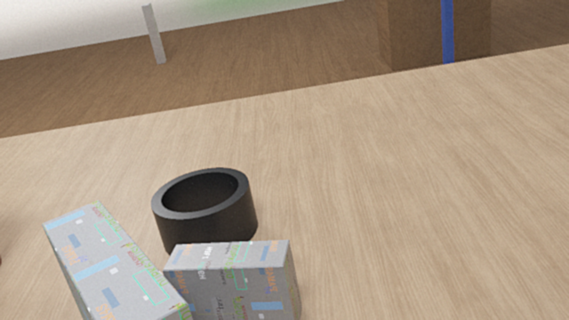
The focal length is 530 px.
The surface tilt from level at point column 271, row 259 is 0 deg.
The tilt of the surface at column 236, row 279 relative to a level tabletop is 90 deg.
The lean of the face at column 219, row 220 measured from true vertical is 0 deg.
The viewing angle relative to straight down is 64 deg.
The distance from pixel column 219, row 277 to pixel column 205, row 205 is 19.6 centimeters.
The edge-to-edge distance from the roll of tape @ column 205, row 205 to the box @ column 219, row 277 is 6.3 centimeters.
